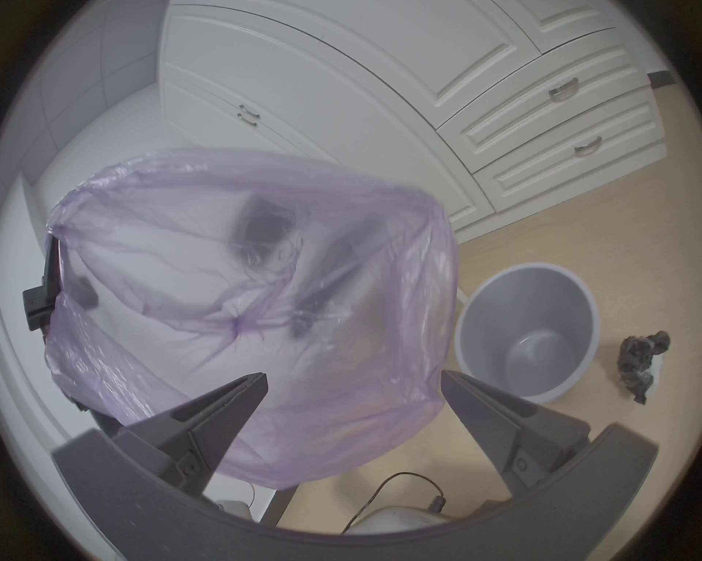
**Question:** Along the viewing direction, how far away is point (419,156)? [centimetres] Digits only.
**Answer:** 53.5

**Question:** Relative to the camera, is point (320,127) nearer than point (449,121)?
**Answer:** Nope

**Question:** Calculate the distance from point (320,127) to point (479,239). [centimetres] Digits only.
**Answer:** 75.5

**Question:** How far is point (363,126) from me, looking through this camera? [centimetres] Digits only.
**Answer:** 51.5

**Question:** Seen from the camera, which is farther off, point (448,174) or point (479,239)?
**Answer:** point (479,239)

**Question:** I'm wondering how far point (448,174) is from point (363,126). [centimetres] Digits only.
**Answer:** 32.3

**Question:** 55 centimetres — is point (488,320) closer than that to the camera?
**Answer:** Yep

